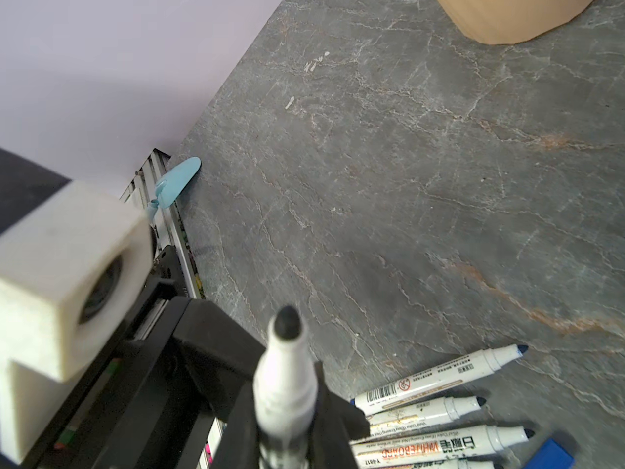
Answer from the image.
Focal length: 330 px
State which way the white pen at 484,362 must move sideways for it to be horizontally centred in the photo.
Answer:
left
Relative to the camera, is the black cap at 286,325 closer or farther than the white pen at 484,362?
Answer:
closer
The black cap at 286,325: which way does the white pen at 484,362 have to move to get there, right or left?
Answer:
left
